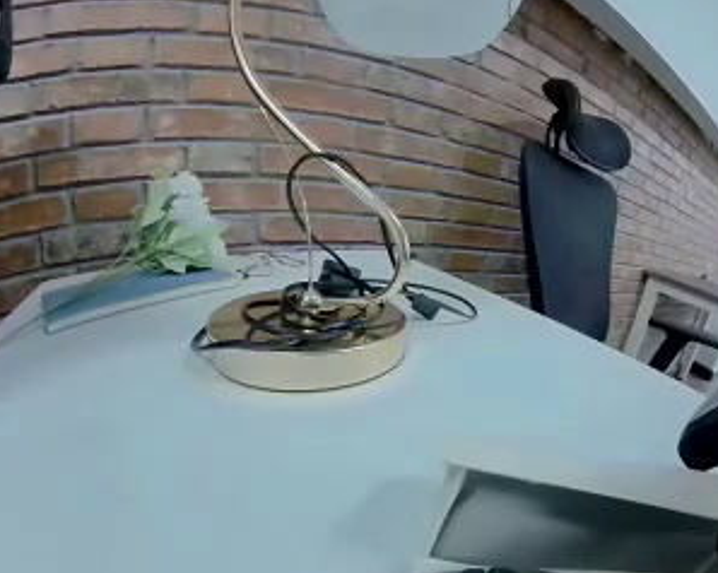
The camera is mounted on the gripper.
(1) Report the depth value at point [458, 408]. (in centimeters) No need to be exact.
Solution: Maybe 21 centimeters.
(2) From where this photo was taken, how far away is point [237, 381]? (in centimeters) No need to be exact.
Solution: About 24 centimeters.
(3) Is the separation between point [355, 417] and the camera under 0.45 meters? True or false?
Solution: True
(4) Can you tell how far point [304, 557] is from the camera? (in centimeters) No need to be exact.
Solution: Approximately 11 centimeters.
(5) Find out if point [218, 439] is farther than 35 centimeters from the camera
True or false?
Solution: False
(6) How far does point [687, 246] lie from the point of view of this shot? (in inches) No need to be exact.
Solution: About 55 inches from the camera.
